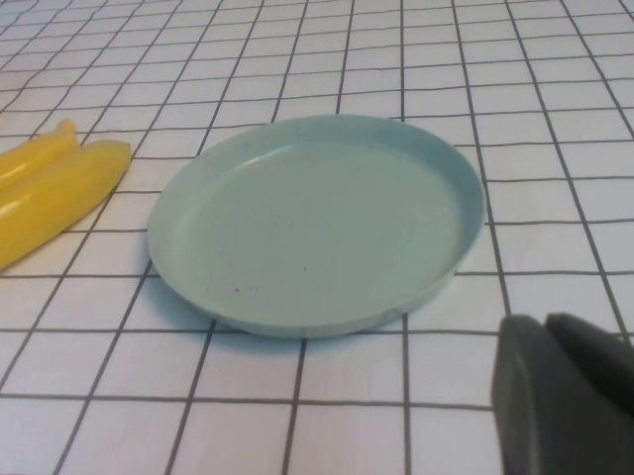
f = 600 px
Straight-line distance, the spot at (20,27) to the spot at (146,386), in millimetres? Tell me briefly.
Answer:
The estimated distance from the spot at (146,386) to the spot at (20,27) is 562 millimetres.
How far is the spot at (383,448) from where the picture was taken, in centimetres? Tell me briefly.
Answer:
In this image, the depth of the spot at (383,448) is roughly 24.7 centimetres.
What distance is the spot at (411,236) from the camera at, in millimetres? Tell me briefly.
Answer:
The spot at (411,236) appears at a camera distance of 338 millimetres.
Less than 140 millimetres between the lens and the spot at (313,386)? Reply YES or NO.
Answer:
NO
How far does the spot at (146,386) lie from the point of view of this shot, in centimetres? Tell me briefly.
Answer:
Measured from the camera, the spot at (146,386) is 28.4 centimetres away.
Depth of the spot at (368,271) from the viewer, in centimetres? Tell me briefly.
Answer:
The camera sees the spot at (368,271) at a depth of 32.1 centimetres.
